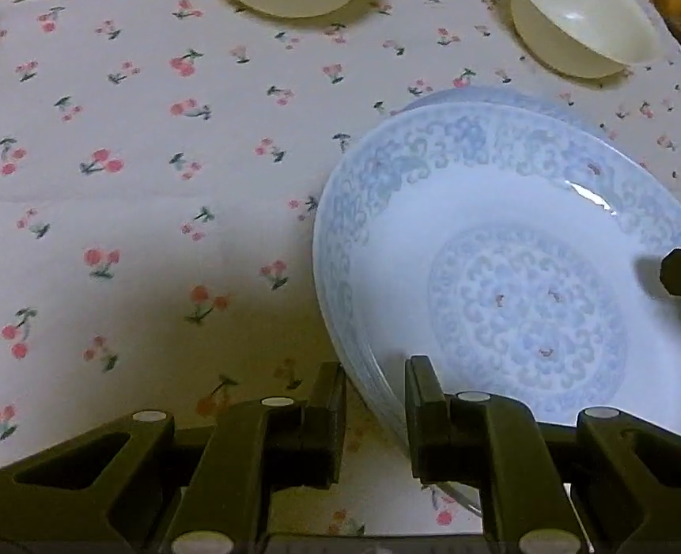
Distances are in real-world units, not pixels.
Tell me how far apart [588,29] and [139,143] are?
317 millimetres

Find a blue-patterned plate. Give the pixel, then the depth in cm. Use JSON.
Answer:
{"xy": [539, 286], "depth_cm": 21.2}

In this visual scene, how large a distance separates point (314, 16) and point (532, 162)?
0.153 metres

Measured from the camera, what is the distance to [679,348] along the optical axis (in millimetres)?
203

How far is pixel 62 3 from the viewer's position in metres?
0.253

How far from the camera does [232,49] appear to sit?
0.274m

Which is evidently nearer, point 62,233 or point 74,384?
point 74,384

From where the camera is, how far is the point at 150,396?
19.6 centimetres

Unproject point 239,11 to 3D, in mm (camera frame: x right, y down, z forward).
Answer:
(-55, -139, 286)

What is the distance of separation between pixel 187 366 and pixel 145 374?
0.050 ft

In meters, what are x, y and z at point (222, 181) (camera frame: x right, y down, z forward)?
(-0.049, -0.039, 0.240)

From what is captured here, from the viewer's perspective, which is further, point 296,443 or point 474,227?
point 474,227

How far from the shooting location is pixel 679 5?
1.985ft

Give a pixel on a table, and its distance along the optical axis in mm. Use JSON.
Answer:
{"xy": [127, 143], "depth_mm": 235}

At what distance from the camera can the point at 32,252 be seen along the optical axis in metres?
0.204

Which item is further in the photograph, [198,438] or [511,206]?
[511,206]

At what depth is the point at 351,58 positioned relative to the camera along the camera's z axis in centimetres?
29.5

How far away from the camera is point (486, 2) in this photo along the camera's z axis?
0.357 meters

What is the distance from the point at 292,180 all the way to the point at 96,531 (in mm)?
202
